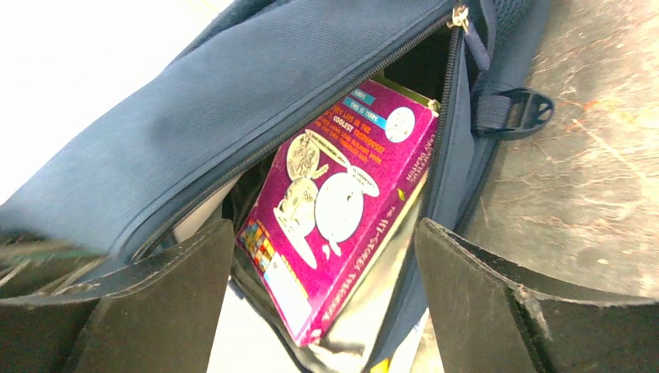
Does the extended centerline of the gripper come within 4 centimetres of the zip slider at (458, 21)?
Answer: No.
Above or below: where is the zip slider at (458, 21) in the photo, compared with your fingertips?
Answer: In the photo, the zip slider at (458, 21) is above the fingertips.
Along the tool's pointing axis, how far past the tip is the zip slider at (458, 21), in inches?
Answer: Close to 3.4 inches.
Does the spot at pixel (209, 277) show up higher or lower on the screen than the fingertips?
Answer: In the photo, the spot at pixel (209, 277) appears lower than the fingertips.
